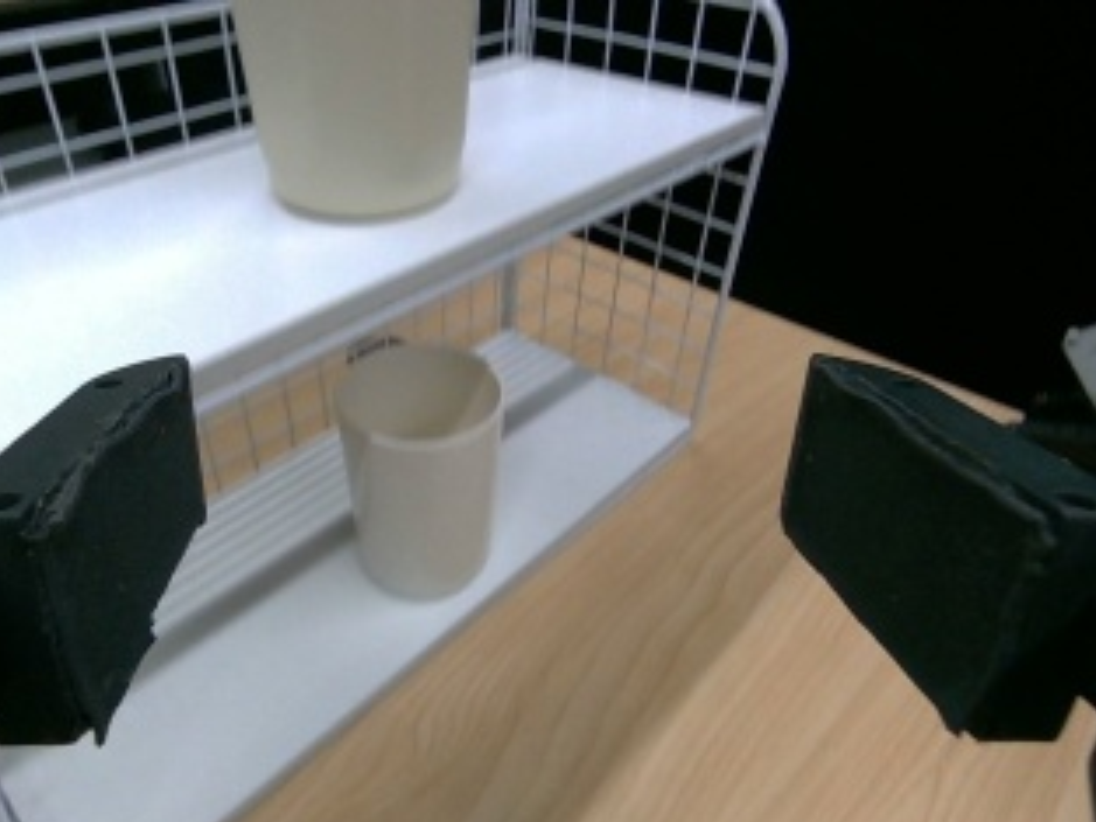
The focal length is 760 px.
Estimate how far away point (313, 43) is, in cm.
21.8
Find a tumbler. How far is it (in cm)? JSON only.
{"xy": [355, 96], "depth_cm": 22.6}
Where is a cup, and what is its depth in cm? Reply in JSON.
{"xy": [418, 463], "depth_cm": 30.0}
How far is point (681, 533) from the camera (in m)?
0.42
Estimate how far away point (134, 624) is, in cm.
8.5
